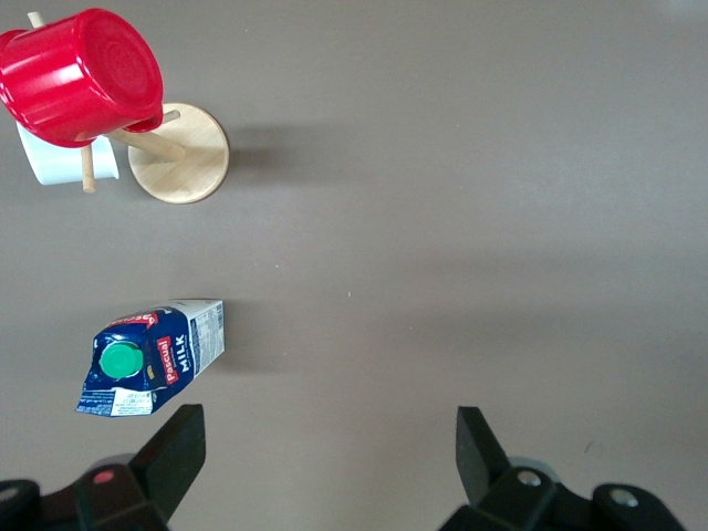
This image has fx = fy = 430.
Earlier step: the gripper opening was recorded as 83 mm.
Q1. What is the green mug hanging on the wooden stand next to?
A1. The mug is red, not green; it's next to a white one.

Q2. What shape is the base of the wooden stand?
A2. The base of the wooden stand is round.

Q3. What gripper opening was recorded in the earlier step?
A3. 83 mm

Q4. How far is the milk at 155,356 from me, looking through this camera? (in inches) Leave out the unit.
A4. 16.0

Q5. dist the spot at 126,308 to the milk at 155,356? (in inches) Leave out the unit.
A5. 8.1

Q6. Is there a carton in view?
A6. Yes, there is a carton in view.

